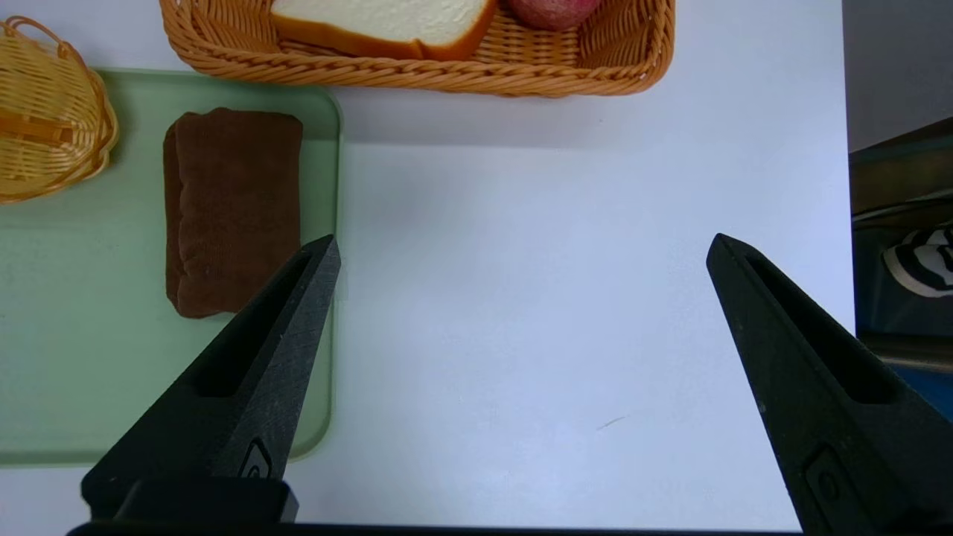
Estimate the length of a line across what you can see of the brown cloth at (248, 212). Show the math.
Real size ≈ 8.5 cm
Opposite edges: (166, 212), (298, 212)
Apparent size = 298 − 166 = 132 px
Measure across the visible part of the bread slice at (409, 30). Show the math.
Real size ≈ 14.0 cm
Opposite edges: (278, 30), (487, 30)
Apparent size = 487 − 278 = 209 px
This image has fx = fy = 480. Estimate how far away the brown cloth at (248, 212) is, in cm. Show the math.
Depth = focal length × real size / apparent size = 480 × 8.5 / 132 = 30.9 cm
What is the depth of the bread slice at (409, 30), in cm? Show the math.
Depth = focal length × real size / apparent size = 480 × 14.0 / 209 = 32.2 cm
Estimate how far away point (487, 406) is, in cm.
35.0
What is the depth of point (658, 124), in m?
0.383
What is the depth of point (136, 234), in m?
0.336
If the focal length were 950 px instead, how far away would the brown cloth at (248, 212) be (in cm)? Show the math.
Depth = focal length × real size / apparent size = 950 × 8.5 / 132 = 61.2 cm
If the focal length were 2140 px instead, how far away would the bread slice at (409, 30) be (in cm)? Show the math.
Depth = focal length × real size / apparent size = 2140 × 14.0 / 209 = 143.3 cm
